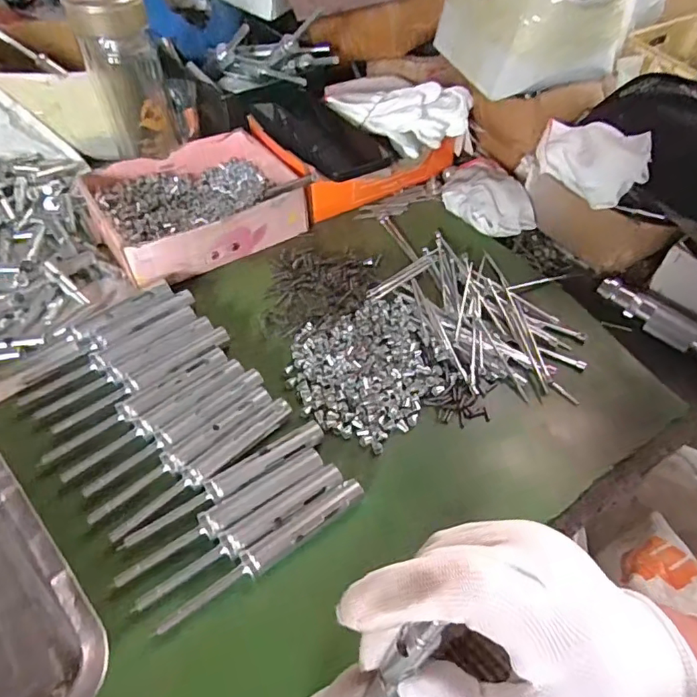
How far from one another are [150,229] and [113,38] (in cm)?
16.2

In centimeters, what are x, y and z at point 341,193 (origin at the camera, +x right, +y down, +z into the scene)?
(-0.6, -15.8, 53.9)

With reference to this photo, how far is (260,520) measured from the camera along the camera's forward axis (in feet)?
1.111

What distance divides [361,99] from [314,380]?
34.2cm

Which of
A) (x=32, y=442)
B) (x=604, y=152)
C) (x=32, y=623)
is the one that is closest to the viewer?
(x=32, y=623)

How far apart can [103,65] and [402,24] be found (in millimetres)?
301

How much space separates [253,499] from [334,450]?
0.226 ft

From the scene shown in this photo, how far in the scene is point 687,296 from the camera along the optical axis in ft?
1.457

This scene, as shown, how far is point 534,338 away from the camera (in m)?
0.439

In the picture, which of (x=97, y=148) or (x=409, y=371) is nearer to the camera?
(x=409, y=371)

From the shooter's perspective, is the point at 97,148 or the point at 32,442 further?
the point at 97,148

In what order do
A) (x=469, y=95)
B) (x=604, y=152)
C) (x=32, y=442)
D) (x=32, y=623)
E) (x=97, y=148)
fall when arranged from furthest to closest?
(x=97, y=148), (x=469, y=95), (x=604, y=152), (x=32, y=442), (x=32, y=623)

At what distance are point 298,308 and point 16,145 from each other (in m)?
0.381

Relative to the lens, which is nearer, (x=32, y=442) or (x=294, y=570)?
(x=294, y=570)

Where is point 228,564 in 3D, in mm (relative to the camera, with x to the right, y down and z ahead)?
(-75, 136, 325)

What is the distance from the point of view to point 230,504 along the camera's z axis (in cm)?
34.3

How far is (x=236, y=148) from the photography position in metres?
0.566

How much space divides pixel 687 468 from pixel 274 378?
0.434 meters

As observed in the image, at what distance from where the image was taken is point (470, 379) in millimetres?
413

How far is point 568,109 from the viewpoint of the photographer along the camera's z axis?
52.2cm

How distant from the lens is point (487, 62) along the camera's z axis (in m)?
0.491

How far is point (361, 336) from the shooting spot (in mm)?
442

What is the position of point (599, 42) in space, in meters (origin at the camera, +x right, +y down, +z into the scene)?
(0.229, -0.279, 0.468)
